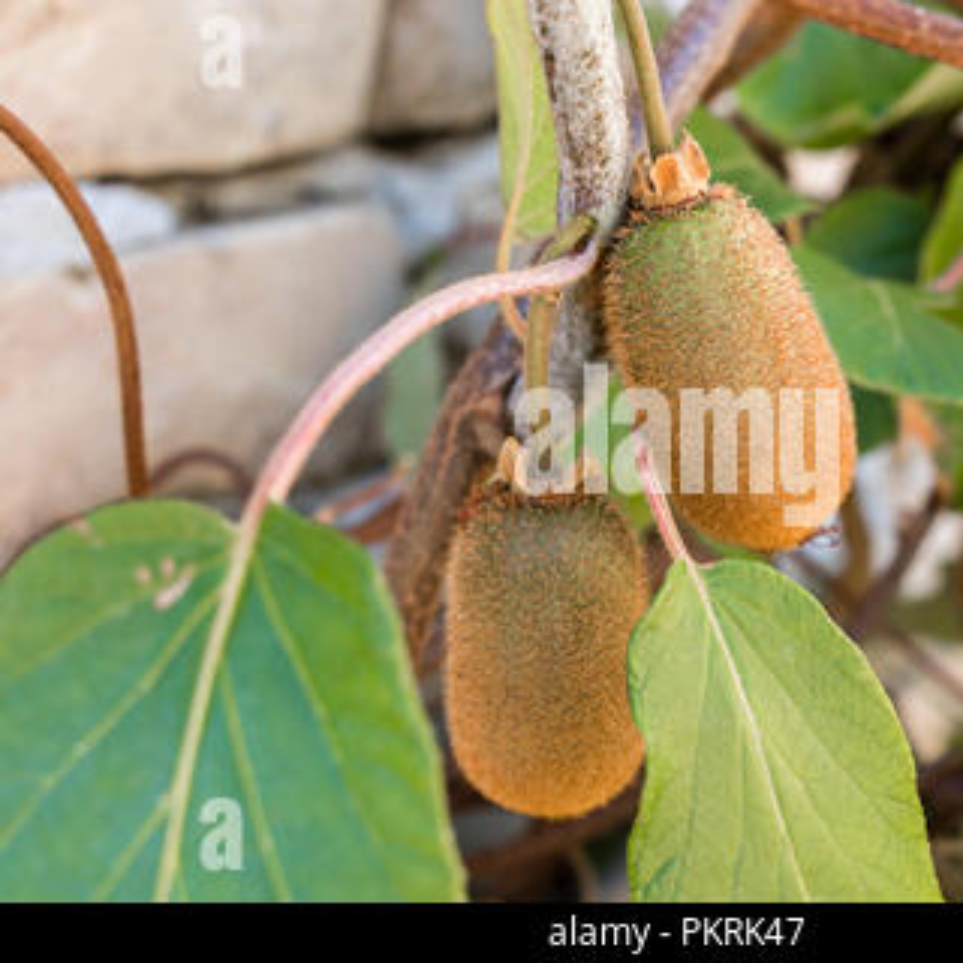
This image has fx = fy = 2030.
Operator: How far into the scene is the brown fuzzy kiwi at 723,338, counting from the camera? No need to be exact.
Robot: 35 cm
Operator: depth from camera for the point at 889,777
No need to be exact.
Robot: 35 cm
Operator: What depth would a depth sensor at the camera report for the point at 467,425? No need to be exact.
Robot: 41 cm
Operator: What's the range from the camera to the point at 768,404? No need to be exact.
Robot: 35 cm
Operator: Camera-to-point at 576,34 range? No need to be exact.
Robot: 35 cm
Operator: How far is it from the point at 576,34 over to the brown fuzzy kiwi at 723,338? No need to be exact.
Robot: 6 cm
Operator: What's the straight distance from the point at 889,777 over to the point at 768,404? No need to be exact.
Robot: 7 cm
